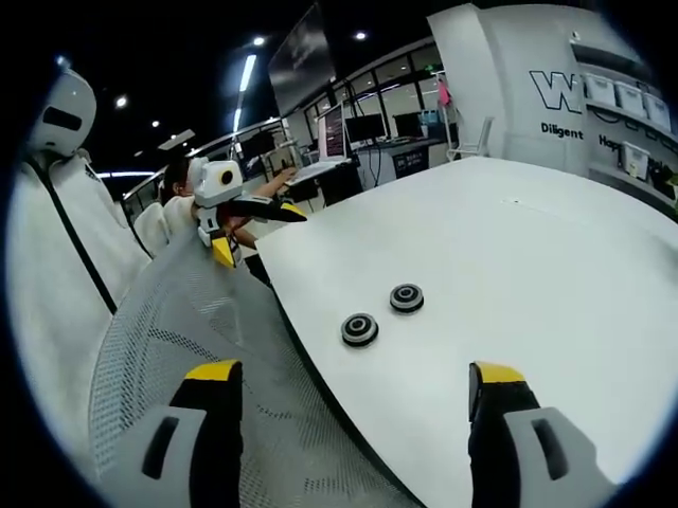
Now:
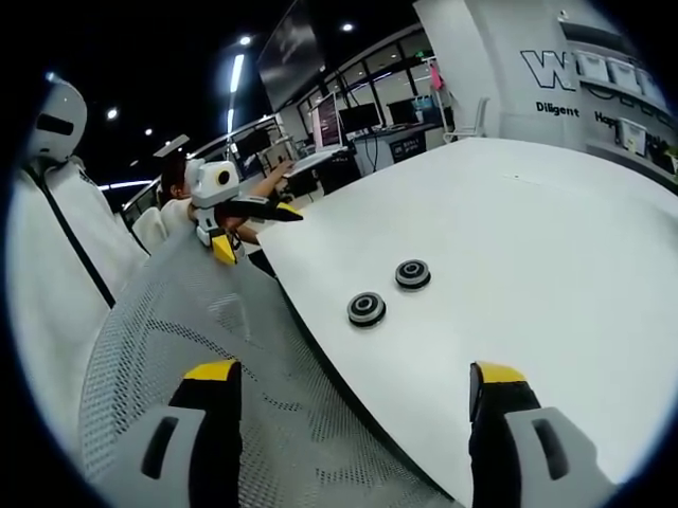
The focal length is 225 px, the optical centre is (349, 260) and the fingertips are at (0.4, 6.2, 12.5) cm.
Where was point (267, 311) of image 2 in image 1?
[262, 322]
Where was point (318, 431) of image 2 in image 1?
[306, 439]
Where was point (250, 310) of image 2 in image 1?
[244, 316]
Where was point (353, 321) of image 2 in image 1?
[346, 340]
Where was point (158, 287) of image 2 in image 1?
[160, 294]
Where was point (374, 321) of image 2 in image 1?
[367, 342]
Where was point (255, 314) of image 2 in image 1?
[249, 321]
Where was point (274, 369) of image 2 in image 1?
[266, 377]
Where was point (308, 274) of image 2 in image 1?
[305, 286]
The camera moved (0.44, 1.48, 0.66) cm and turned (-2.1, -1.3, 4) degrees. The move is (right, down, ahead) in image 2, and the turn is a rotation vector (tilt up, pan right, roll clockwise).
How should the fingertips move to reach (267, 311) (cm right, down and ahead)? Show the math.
Same point in image 1: (262, 322)
Lens distortion: small
Without the rotation = (262, 322) rotated by (2.1, 1.3, -4) degrees = (273, 318)
Shift in y = 318 - 311 = 7 px, too small to triangulate
Depth: about 30.6 cm
Right of the camera: about -11.8 cm
Down from the camera: about 7.4 cm
From the fingertips = (right, down, depth) - fingertips = (-11.8, 7.4, 30.6) - (0.4, 6.2, 12.5) = (-12.2, 1.2, 18.1) cm
Would closing now pinch that exact spot? no
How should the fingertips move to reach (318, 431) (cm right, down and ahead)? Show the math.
Same point in image 1: (306, 439)
Lens distortion: too large to triangulate
Depth: about 16.4 cm
Right of the camera: about -2.9 cm
Down from the camera: about 15.9 cm
From the fingertips = (right, down, depth) - fingertips = (-2.9, 15.9, 16.4) - (0.4, 6.2, 12.5) = (-3.3, 9.7, 3.9) cm
Would closing now pinch that exact spot? no
